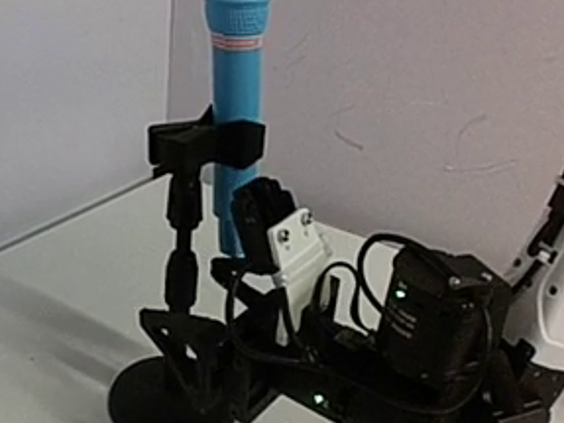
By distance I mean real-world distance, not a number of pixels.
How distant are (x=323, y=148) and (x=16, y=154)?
1.365 ft

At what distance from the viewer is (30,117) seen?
781 millimetres

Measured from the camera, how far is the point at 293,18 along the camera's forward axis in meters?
0.896

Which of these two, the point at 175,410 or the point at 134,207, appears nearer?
the point at 175,410

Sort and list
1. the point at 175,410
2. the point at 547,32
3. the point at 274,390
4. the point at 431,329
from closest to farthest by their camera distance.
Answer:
the point at 431,329 → the point at 274,390 → the point at 175,410 → the point at 547,32

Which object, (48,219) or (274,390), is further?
(48,219)

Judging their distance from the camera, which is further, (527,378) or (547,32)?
(547,32)

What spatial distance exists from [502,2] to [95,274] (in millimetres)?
580

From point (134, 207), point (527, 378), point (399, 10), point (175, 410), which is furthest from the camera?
point (134, 207)

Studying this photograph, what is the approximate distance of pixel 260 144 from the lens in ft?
1.573

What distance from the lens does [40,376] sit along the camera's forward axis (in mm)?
560

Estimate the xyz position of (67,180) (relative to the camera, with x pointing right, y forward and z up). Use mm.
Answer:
(-289, 874, 43)

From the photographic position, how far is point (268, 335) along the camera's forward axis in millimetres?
412

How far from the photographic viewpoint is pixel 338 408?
1.298ft

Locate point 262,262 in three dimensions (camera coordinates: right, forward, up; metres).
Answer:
(-0.012, 0.395, -0.030)

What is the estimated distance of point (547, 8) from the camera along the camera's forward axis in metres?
0.740

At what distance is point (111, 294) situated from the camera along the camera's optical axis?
27.64 inches

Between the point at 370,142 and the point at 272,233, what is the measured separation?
1.786 ft

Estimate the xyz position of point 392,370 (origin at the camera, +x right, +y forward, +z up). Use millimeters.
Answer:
(66, 380, -91)

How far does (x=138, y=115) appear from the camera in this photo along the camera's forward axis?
976 mm

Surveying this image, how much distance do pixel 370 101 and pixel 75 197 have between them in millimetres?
425

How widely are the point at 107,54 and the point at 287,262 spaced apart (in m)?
0.586

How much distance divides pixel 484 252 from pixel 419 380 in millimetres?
543
